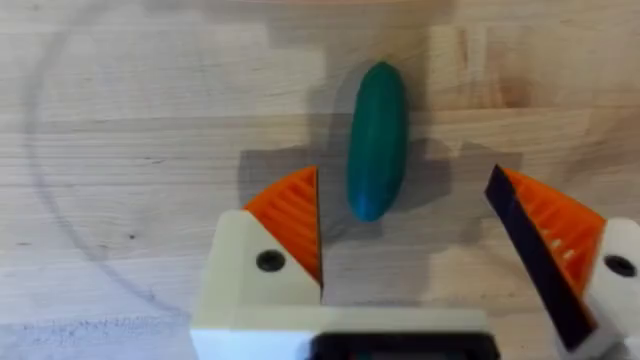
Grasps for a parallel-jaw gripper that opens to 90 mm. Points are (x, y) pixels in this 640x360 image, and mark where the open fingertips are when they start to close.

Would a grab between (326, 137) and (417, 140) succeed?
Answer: Yes

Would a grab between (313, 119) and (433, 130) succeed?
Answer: Yes

